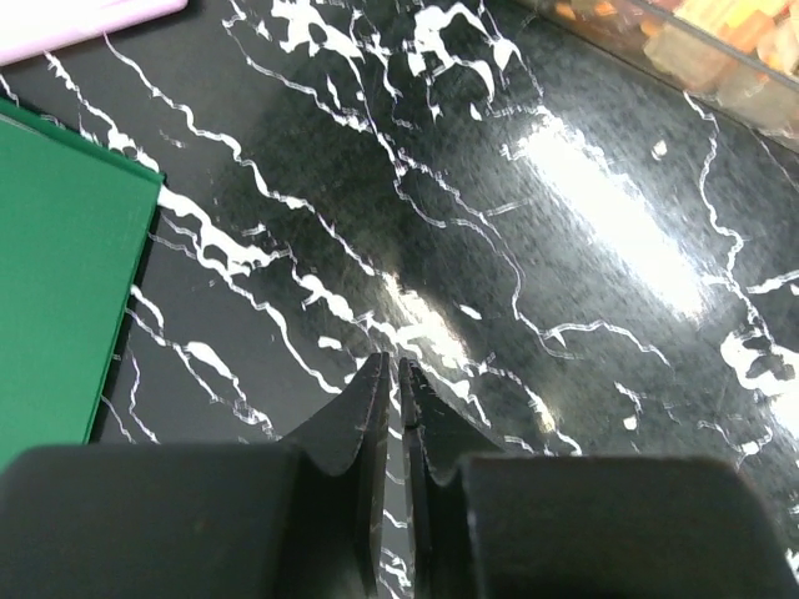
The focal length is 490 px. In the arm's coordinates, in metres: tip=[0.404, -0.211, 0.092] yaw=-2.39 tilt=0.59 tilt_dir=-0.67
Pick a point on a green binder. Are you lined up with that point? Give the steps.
Green binder: at (76, 200)
Going straight down, the gripper lands at: (414, 298)
Gap right in the image: about -0.156 m
Gap up in the image: about 0.043 m
Image right, in the arm's axes = (cos(yaw), sin(yaw)) = (cos(-2.39), sin(-2.39)) = (-0.731, -0.683)
Image up, in the arm's axes = (-sin(yaw), cos(yaw)) = (0.683, -0.731)
Move = gap right * image right + gap up * image up = -0.156 * (-0.731, -0.683) + 0.043 * (0.683, -0.731) = (0.143, 0.075) m
Target = tip + move = (0.404, -0.211) + (0.143, 0.075) = (0.547, -0.136) m
Length of the move = sqrt(0.143^2 + 0.075^2) = 0.161 m
Lined up (within 0.02 m)? 0.161 >= 0.02, so no
